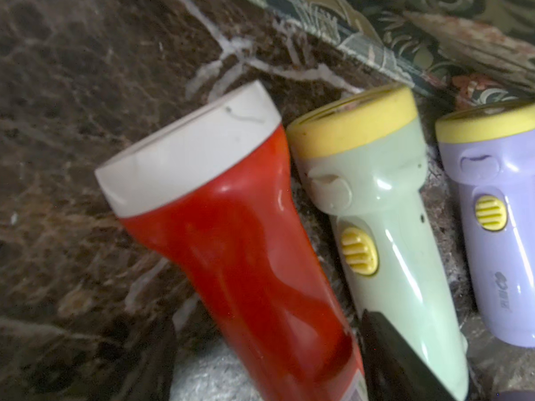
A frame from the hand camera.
### The white-rimmed red flashlight at [236, 240]: how far above or below the gripper axis, as the wrist camera sees it (mm)? Leave out the unit. Positive means up.
40

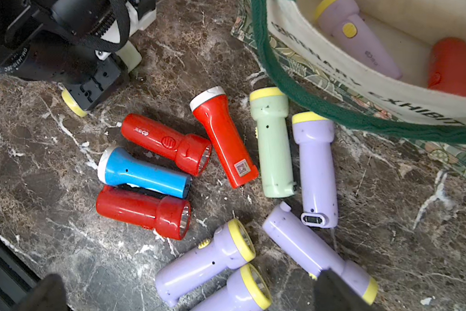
### The lilac flashlight at [357, 37]: how far above or below the gripper axis, as the wrist camera sees it (mm)? Leave out the unit. Use signs: + is up.
9

